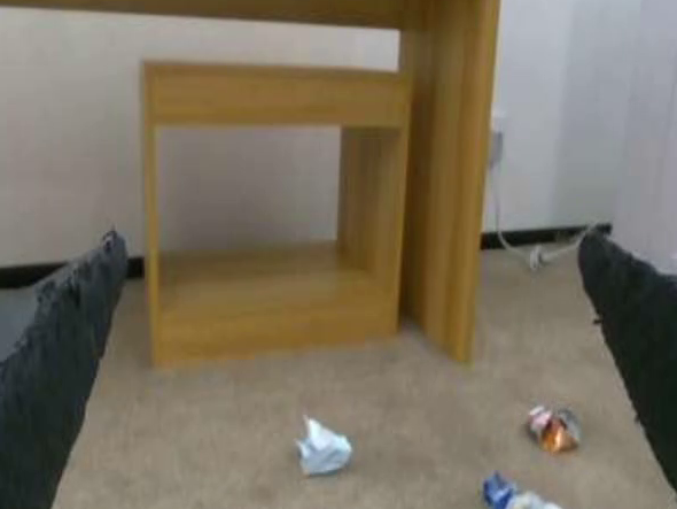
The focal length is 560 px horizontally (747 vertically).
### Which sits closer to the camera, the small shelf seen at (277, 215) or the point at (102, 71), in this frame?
point at (102, 71)

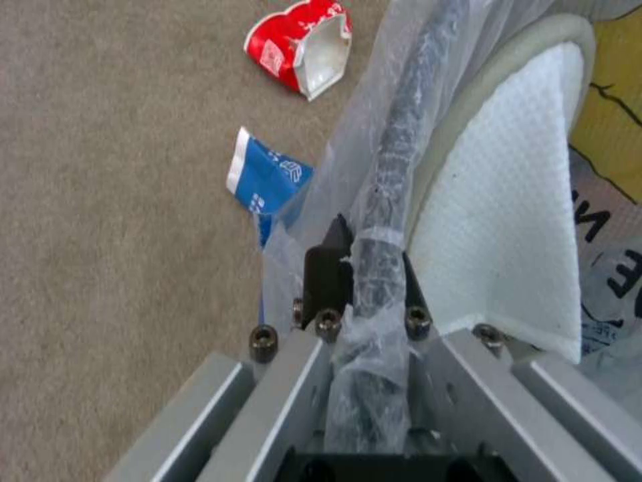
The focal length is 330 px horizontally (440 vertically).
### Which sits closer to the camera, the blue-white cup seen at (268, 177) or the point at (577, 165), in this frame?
point at (577, 165)

